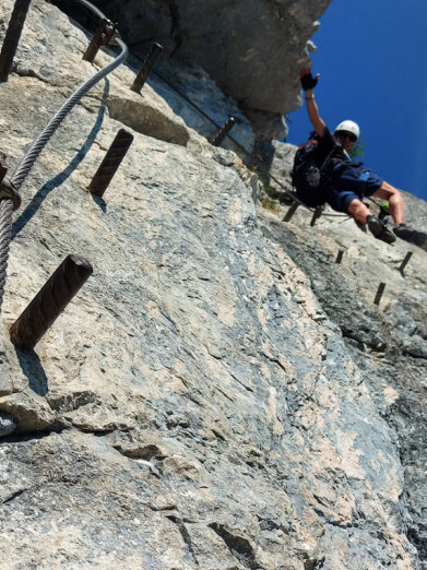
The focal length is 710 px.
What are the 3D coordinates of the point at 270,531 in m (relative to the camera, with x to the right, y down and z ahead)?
(0.31, 1.33, 3.83)

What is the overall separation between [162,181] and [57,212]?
1.53 metres

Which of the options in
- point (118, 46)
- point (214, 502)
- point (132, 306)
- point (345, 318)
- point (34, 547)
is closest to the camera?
point (34, 547)

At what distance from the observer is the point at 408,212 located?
19.9 metres

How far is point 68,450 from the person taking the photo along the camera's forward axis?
3314mm

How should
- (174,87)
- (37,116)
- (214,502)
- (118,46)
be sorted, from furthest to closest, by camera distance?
(174,87) → (118,46) → (37,116) → (214,502)

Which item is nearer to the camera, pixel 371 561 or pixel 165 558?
pixel 165 558

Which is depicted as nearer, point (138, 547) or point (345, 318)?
point (138, 547)

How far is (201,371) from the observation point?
14.9 feet

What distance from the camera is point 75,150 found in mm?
5735

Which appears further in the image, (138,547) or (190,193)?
(190,193)

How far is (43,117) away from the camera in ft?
18.6

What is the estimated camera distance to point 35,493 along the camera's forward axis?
120 inches

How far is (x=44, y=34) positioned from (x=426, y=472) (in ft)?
17.5

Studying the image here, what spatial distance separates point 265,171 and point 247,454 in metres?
10.4

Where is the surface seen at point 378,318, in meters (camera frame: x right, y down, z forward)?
(1.88, 0.38, 8.04)

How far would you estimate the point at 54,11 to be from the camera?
735cm

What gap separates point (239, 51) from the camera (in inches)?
475

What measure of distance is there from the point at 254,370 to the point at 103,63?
12.9ft

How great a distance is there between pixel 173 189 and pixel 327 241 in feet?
12.0

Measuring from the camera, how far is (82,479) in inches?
127

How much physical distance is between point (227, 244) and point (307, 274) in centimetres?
209

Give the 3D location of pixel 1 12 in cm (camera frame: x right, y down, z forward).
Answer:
(-185, -238, 620)
